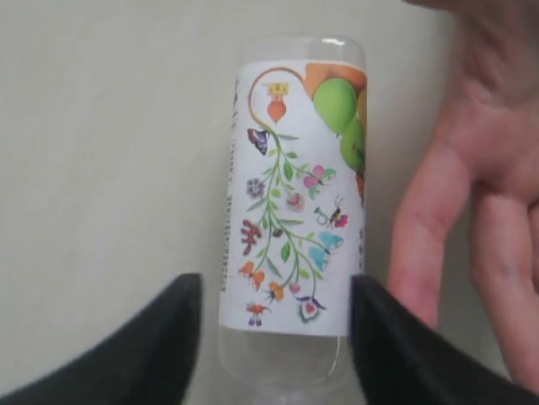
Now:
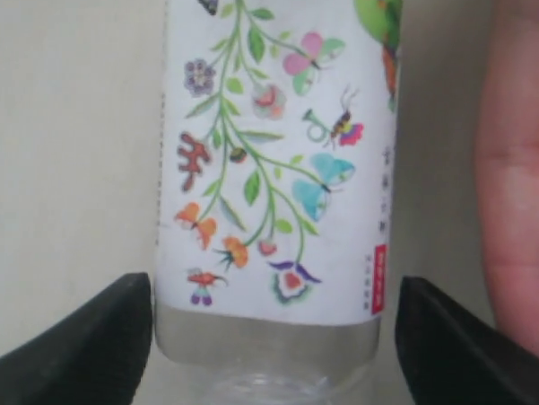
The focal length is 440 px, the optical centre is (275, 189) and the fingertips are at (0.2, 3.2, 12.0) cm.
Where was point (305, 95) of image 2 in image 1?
[315, 199]
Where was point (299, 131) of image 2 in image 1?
[312, 219]
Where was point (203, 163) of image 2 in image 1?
[256, 238]
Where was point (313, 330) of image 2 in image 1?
[322, 341]
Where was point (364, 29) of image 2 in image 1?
[346, 164]
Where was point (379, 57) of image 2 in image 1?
[354, 178]
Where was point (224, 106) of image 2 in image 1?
[270, 204]
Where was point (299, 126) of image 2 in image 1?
[312, 216]
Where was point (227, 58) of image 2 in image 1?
[271, 178]
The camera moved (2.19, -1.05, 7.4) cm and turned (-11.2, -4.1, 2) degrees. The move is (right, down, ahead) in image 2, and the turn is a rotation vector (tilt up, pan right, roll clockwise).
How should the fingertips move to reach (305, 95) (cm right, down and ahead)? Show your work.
Same point in image 1: (315, 199)
Lens distortion: small
Corrected for the turn = (315, 199) rotated by (11.2, 4.1, -2) degrees = (347, 110)
Disparity in x = 347 - 305 = 42 px
Pixels from centre = 347 - 275 = 72 px
Depth = (focal length * move right - pixels from centre * move ahead) / disparity = (440 * 2.19 - 72 * 7.4) / 42 = (963.6 - 532.8) / 42 = 430.8 / 42 = 10.3 cm
Right of the camera = (x - centre x) * depth / focal length = (305 - 275) * 10.3 / 440 = 0.7 cm
Down from the camera = (y - centre y) * depth / focal length = (95 - 189) * 10.3 / 440 = -2.2 cm
From the fingertips = (right, down, depth) - fingertips = (0.7, -2.2, 10.3) - (0.2, 3.2, 12.0) = (0.5, -5.4, -1.7) cm
Between the fingers? no
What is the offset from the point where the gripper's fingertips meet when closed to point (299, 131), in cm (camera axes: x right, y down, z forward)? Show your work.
Same point in image 1: (312, 219)
Lens distortion: small
Corrected for the turn = (312, 219) rotated by (11.2, 4.1, -2) degrees = (344, 131)
Disparity in x = 344 - 299 = 45 px
Pixels from centre = 344 - 275 = 69 px
Depth = (focal length * move right - pixels from centre * move ahead) / disparity = (440 * 2.19 - 69 * 7.4) / 45 = (963.6 - 510.6) / 45 = 453 / 45 = 10.1 cm
Right of the camera = (x - centre x) * depth / focal length = (299 - 275) * 10.1 / 440 = 0.6 cm
Down from the camera = (y - centre y) * depth / focal length = (131 - 189) * 10.1 / 440 = -1.3 cm
From the fingertips = (right, down, depth) - fingertips = (0.6, -1.3, 10.1) - (0.2, 3.2, 12.0) = (0.4, -4.5, -1.9) cm
Between the fingers? no
